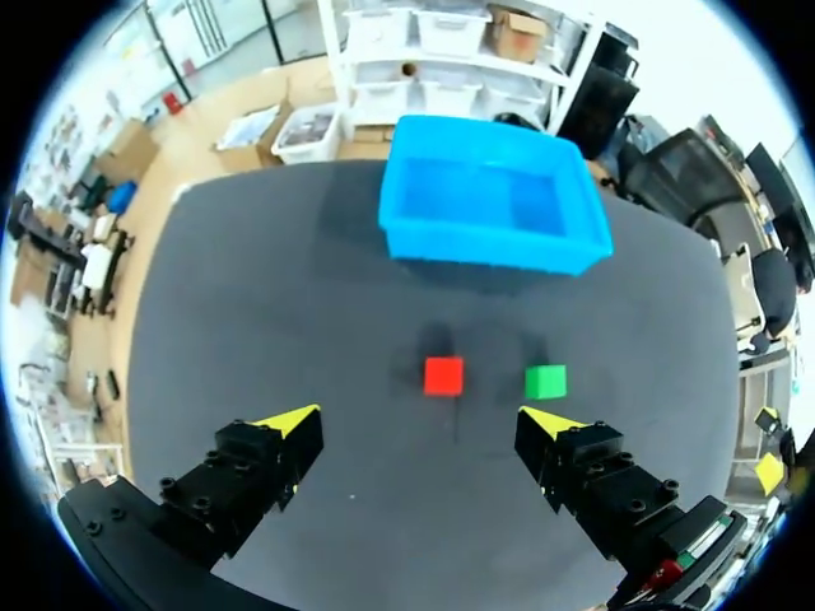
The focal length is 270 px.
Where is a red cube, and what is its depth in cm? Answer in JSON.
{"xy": [445, 374], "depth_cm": 21.8}
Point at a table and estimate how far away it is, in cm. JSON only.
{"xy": [256, 293], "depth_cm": 26.3}
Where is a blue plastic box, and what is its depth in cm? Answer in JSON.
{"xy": [484, 243], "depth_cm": 23.4}
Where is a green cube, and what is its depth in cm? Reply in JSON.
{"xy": [546, 379], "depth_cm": 21.9}
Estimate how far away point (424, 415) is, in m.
0.236
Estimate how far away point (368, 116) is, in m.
1.134
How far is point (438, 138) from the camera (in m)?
0.278
